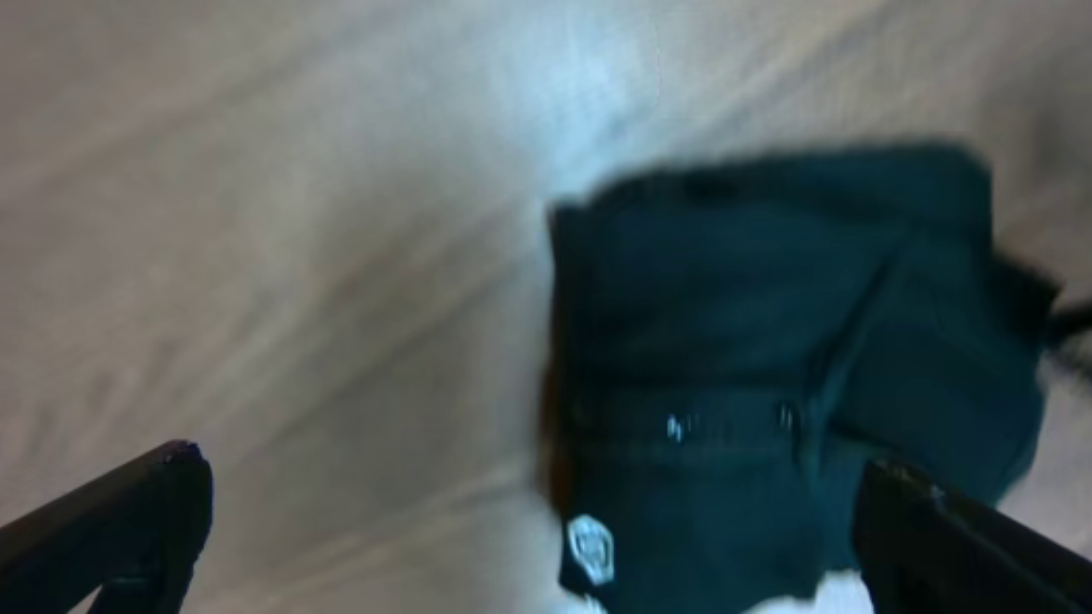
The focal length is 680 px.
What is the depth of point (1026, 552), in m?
0.07
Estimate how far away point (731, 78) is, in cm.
30.8
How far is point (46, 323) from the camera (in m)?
0.30
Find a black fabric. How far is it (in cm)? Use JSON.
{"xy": [799, 319], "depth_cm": 29.4}
